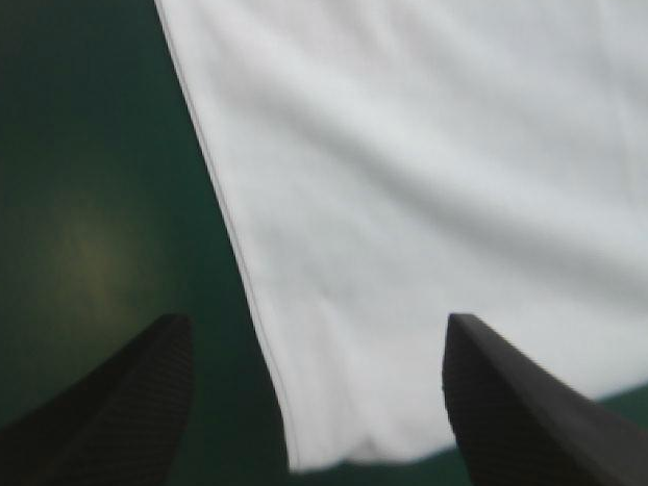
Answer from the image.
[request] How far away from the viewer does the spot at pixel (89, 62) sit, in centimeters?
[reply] ~18.7 centimeters.
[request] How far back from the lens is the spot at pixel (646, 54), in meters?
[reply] ~0.197 meters.
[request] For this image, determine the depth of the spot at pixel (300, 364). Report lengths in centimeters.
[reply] ~21.0 centimeters.
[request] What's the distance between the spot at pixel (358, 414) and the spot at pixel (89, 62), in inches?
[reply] ~6.8 inches.
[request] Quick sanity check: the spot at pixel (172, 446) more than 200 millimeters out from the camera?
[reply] No.
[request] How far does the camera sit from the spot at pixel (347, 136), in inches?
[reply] ~7.7 inches.
